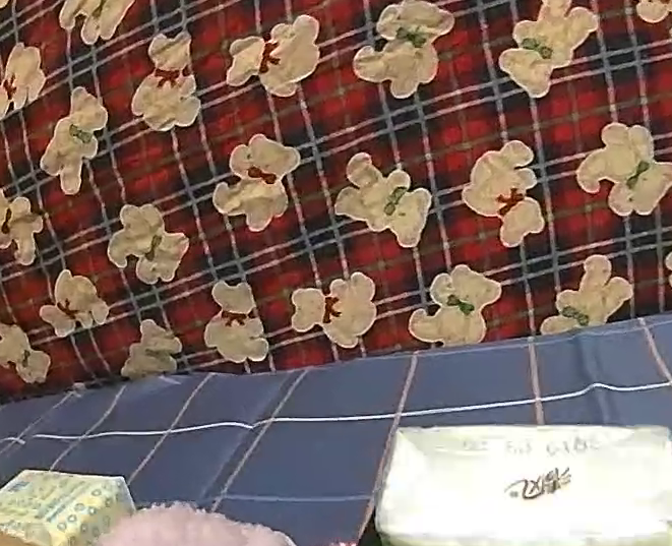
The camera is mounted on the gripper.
Depth of the point at (x=94, y=482) from the viewer in cm?
Answer:
Roughly 27.0 cm
From where the camera is, is the point at (x=446, y=484) the more distant one compared to the point at (x=329, y=336)?
Answer:
No
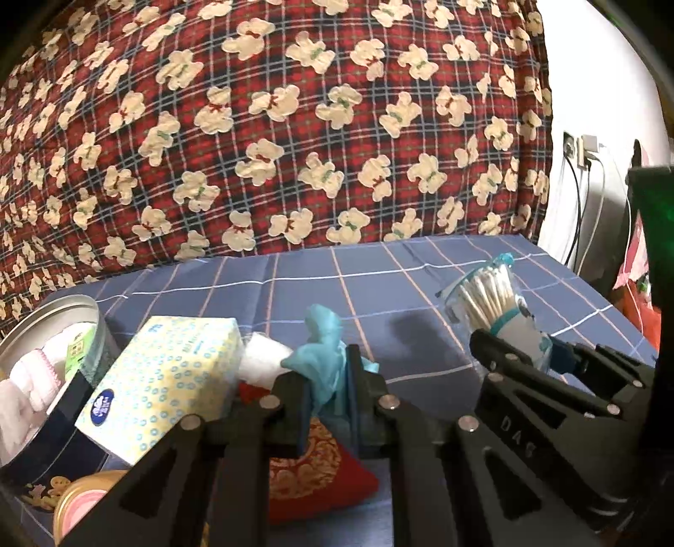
Depth of the point at (x=146, y=248) from the viewer in cm?
Answer:
Roughly 37.0 cm
From where the camera is, is the point at (x=389, y=443) the more distant one compared to the point at (x=469, y=367)?
Answer:
No
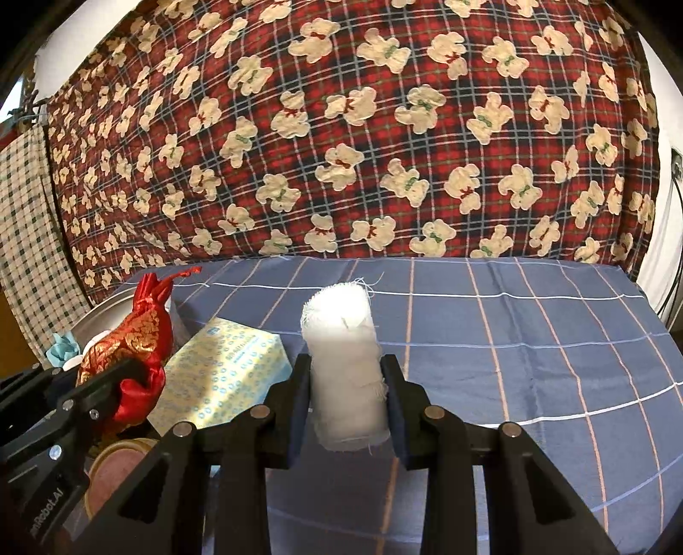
Depth of the point at (x=136, y=305) from the viewer in cm?
Answer:
Roughly 12.6 cm
From where the camera is, is the point at (x=272, y=96) the more distant one compared to the point at (x=496, y=205)?
Answer:
No
